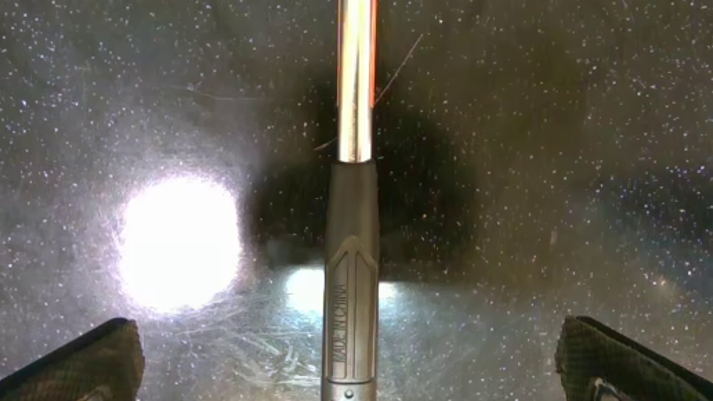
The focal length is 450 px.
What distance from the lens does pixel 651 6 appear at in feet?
0.426

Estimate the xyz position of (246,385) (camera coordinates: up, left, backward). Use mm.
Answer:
(-62, 37, -153)

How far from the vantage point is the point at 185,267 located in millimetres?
144

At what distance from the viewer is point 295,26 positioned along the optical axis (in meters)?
0.130

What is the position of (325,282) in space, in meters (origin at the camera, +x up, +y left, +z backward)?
(-0.025, 0.010, -0.141)

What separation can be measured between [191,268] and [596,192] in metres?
0.129

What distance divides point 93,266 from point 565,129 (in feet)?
0.503

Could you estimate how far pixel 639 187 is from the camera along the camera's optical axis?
0.140m

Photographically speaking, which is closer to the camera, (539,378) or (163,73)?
(163,73)

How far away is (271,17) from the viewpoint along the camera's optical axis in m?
0.129

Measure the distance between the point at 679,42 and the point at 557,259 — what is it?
0.073 metres

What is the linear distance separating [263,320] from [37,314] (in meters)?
0.074

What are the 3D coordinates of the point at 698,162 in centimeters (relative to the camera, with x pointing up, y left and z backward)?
(1.2, -10.5, -13.9)

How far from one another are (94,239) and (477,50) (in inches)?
5.17

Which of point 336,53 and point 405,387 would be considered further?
point 405,387

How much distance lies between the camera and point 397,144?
13.7 centimetres

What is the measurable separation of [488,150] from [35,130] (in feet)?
0.452

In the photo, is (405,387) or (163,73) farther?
(405,387)

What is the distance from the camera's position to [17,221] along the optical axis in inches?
5.51

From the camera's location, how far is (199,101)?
0.439ft

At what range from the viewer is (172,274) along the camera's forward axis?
144 millimetres
